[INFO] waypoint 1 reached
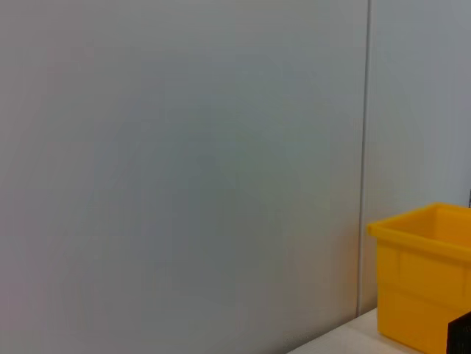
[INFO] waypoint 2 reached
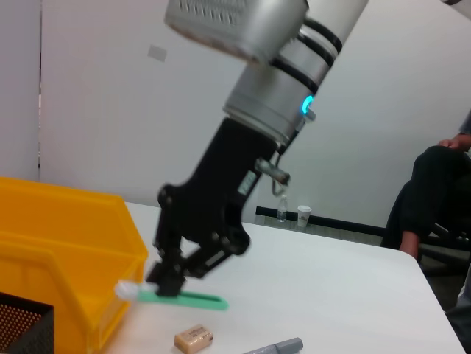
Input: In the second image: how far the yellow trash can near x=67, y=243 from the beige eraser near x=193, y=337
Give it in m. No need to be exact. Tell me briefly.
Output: Somewhere around 0.17 m.
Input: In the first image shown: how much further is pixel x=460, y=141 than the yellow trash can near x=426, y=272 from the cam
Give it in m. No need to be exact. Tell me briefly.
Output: 0.27 m farther.
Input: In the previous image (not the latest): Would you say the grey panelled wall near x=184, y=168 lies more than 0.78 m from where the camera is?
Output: no
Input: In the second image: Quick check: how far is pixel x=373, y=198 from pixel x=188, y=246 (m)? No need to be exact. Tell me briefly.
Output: 2.39 m or so.
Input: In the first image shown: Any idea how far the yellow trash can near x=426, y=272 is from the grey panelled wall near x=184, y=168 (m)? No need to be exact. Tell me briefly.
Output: About 0.25 m apart.
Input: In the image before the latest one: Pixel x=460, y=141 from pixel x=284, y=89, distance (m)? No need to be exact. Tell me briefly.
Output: Around 0.41 m, point to point.
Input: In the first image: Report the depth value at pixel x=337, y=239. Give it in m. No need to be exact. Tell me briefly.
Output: Estimated at 0.48 m.
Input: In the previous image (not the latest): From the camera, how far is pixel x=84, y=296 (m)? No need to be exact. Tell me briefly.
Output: 0.31 m, roughly.
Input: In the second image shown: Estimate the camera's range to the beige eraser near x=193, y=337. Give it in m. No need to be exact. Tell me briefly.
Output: Somewhere near 0.44 m.
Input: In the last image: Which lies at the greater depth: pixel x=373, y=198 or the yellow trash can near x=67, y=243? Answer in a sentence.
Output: Pixel x=373, y=198 is the farther one.
